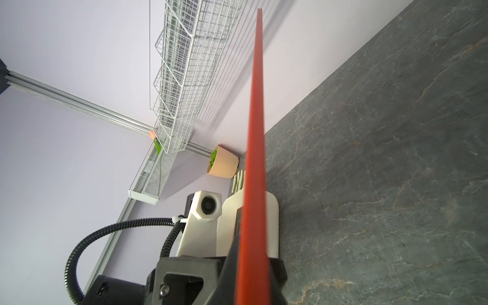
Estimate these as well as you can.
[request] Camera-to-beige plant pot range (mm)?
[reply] around 769 mm
